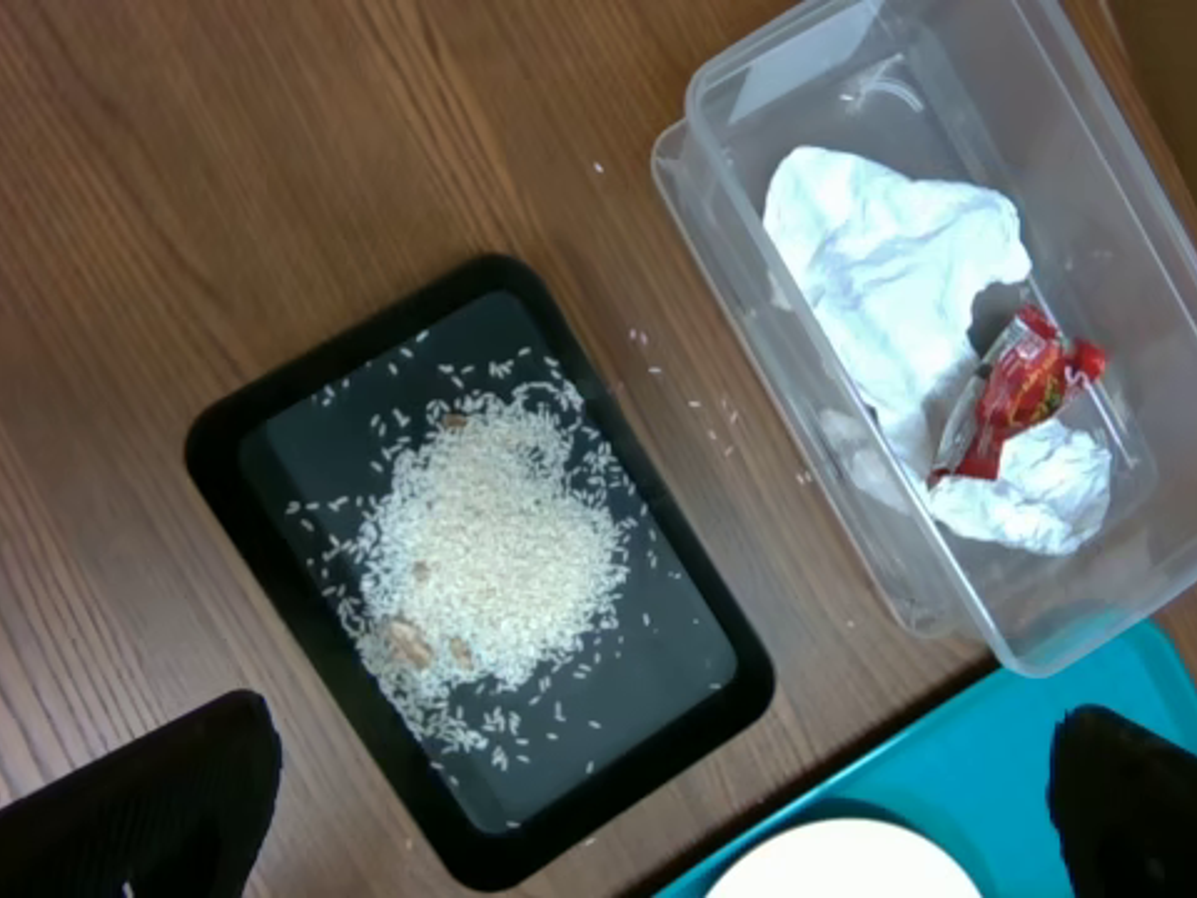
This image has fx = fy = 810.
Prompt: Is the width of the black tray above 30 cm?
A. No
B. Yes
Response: A

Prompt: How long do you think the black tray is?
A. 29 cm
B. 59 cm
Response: A

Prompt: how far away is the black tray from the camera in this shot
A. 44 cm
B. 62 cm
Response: A

